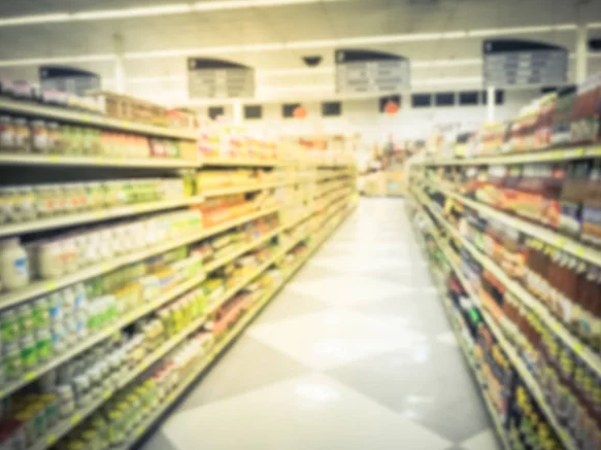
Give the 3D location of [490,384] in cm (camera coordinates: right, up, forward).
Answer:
(125, -106, 282)

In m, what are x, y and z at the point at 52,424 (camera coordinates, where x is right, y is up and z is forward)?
(-1.20, -0.97, 2.06)

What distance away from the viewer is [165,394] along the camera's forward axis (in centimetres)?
294

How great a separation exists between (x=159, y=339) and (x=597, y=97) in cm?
282

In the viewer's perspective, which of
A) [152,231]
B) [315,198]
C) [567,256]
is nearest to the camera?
[567,256]

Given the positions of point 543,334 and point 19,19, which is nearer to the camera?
point 543,334

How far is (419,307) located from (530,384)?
293cm

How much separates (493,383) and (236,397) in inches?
69.1

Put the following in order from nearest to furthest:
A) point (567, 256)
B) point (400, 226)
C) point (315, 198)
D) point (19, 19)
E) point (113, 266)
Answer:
point (567, 256), point (113, 266), point (19, 19), point (315, 198), point (400, 226)

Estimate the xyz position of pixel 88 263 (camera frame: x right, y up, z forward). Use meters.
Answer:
(-1.19, -0.21, 2.38)

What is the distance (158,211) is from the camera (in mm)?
3409

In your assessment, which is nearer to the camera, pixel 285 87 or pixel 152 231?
pixel 152 231

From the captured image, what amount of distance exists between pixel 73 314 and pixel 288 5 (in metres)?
5.36

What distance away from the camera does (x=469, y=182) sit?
400 centimetres

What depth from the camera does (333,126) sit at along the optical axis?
1761 centimetres

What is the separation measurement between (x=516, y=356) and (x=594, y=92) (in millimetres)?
1409

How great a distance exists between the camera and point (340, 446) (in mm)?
2540

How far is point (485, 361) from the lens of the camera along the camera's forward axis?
3.02 m

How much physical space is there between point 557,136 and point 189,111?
9.15 ft

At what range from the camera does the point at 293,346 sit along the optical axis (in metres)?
3.95

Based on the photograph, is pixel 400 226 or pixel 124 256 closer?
pixel 124 256

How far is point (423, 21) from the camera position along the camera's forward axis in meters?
6.95

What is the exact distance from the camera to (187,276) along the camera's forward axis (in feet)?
11.1
